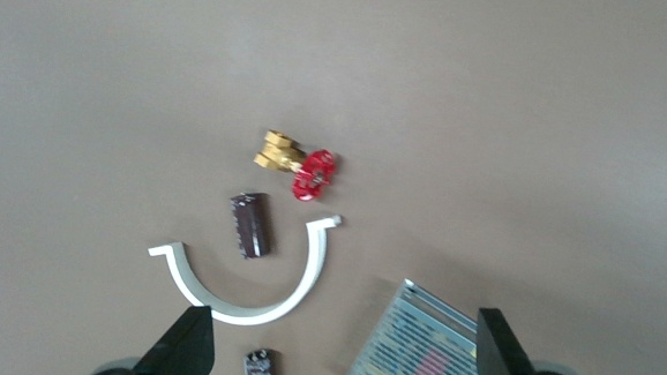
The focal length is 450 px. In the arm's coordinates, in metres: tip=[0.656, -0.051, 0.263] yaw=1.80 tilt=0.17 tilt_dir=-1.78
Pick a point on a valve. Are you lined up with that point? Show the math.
Valve: at (280, 155)
Where the gripper would land: (406, 222)
Gap right in the image: about -0.115 m
Gap up in the image: about 0.067 m
Image right, in the arm's axes = (cos(yaw), sin(yaw)) = (cos(1.80), sin(1.80)) = (-0.227, 0.974)
Image up, in the arm's axes = (-sin(yaw), cos(yaw)) = (-0.974, -0.227)
Move = gap right * image right + gap up * image up = -0.115 * (-0.227, 0.974) + 0.067 * (-0.974, -0.227) = (-0.039, -0.127) m
Goal = tip + move = (0.656, -0.051) + (-0.039, -0.127) = (0.617, -0.178) m
Length of the move = sqrt((-0.039)^2 + (-0.127)^2) = 0.133 m
Lined up (within 0.02 m)? 0.133 >= 0.02, so no
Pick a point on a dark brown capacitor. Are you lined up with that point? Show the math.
Dark brown capacitor: at (249, 215)
Where the gripper would land: (406, 222)
Gap right in the image: about -0.149 m
Gap up in the image: about 0.009 m
Image right, in the arm's axes = (cos(yaw), sin(yaw)) = (cos(1.80), sin(1.80)) = (-0.227, 0.974)
Image up, in the arm's axes = (-sin(yaw), cos(yaw)) = (-0.974, -0.227)
Move = gap right * image right + gap up * image up = -0.149 * (-0.227, 0.974) + 0.009 * (-0.974, -0.227) = (0.025, -0.147) m
Goal = tip + move = (0.656, -0.051) + (0.025, -0.147) = (0.681, -0.198) m
Length of the move = sqrt(0.025^2 + (-0.147)^2) = 0.149 m
Lined up (within 0.02 m)? 0.149 >= 0.02, so no
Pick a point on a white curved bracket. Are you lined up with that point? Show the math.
White curved bracket: at (193, 290)
Where the gripper would land: (406, 222)
Gap right in the image: about -0.216 m
Gap up in the image: about -0.070 m
Image right, in the arm's axes = (cos(yaw), sin(yaw)) = (cos(1.80), sin(1.80)) = (-0.227, 0.974)
Image up, in the arm's axes = (-sin(yaw), cos(yaw)) = (-0.974, -0.227)
Move = gap right * image right + gap up * image up = -0.216 * (-0.227, 0.974) + (-0.070) * (-0.974, -0.227) = (0.117, -0.194) m
Goal = tip + move = (0.656, -0.051) + (0.117, -0.194) = (0.773, -0.245) m
Length of the move = sqrt(0.117^2 + (-0.194)^2) = 0.227 m
Lined up (within 0.02 m)? 0.227 >= 0.02, so no
